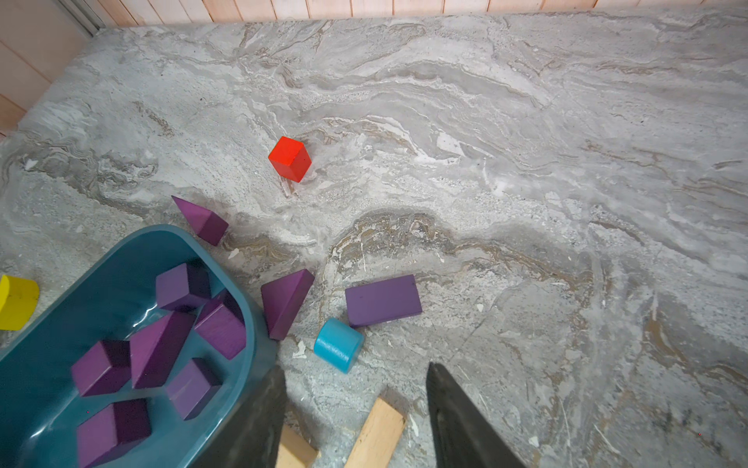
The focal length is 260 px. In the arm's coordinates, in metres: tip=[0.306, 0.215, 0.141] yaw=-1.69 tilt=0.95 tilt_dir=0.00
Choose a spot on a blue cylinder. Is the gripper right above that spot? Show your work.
Blue cylinder: pixel (338, 344)
Going straight down, the gripper lands at: (387, 376)
Gap right in the picture ~ -0.034 m
Gap up in the picture ~ 0.019 m
Picture right, in the arm's axes = (cos(yaw), sin(yaw)) = (cos(-1.69), sin(-1.69)) = (-0.119, -0.993)
Picture up, in the arm's axes = (-sin(yaw), cos(yaw)) = (0.993, -0.119)
Move = gap right * picture right + gap up * picture up = -0.034 * (-0.119, -0.993) + 0.019 * (0.993, -0.119) = (0.023, 0.032) m
Goal = tip + move = (0.306, 0.215) + (0.023, 0.032) = (0.329, 0.247) m
Distance to move = sqrt(0.023**2 + 0.032**2) = 0.039 m
Lined up (within 0.02 m)? 0.039 >= 0.02, so no
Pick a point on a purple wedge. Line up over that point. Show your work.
Purple wedge: pixel (285, 301)
Going straight down, the gripper lands at: (387, 376)
Gap right in the picture ~ -0.080 m
Gap up in the picture ~ 0.051 m
Picture right, in the arm's axes = (cos(yaw), sin(yaw)) = (cos(-1.69), sin(-1.69)) = (-0.119, -0.993)
Picture up, in the arm's axes = (-sin(yaw), cos(yaw)) = (0.993, -0.119)
Move = gap right * picture right + gap up * picture up = -0.080 * (-0.119, -0.993) + 0.051 * (0.993, -0.119) = (0.060, 0.073) m
Goal = tip + move = (0.306, 0.215) + (0.060, 0.073) = (0.366, 0.288) m
Distance to move = sqrt(0.060**2 + 0.073**2) = 0.094 m
Lined up already (within 0.02 m)? 0.094 >= 0.02, so no
